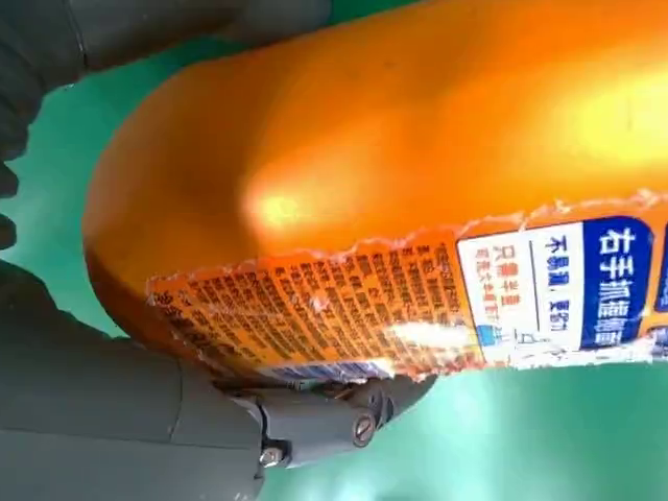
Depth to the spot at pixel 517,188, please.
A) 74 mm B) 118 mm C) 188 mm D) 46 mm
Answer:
A)
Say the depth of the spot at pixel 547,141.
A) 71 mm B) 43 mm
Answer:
A)
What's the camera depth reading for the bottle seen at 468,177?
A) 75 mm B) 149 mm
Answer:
A)
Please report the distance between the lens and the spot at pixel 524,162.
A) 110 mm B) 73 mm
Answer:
B)
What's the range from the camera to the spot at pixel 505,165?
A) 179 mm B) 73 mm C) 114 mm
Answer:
B)
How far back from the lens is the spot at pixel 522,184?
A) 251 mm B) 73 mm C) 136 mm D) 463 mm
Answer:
B)
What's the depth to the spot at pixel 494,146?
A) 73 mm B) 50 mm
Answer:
A)
